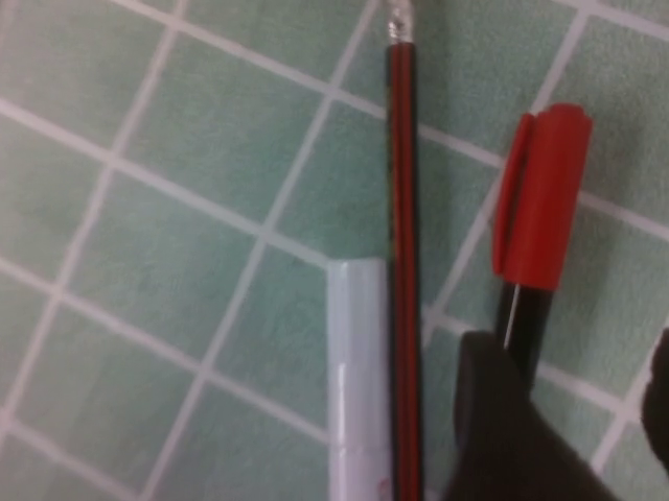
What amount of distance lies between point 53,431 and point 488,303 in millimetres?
134

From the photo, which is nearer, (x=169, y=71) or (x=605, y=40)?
(x=605, y=40)

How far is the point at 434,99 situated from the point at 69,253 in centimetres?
11.6

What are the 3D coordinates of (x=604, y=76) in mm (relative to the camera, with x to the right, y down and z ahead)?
(70, -46, 160)

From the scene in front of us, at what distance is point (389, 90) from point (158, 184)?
7.2 cm

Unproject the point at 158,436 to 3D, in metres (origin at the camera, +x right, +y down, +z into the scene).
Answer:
(-0.049, 0.052, 0.185)

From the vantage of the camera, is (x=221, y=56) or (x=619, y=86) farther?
(x=221, y=56)

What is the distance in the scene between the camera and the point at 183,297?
18.4 cm

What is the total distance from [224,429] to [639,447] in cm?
10.9

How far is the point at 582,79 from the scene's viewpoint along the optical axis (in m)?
0.161

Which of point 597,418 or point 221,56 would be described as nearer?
point 597,418

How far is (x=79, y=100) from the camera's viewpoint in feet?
0.631

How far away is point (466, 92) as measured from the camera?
168 mm

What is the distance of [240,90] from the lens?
18.1 centimetres

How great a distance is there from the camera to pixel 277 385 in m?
0.177

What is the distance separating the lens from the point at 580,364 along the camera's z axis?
16.1 centimetres

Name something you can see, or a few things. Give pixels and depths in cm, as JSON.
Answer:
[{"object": "pen", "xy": [541, 199], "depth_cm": 15.2}]

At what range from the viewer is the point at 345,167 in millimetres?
174
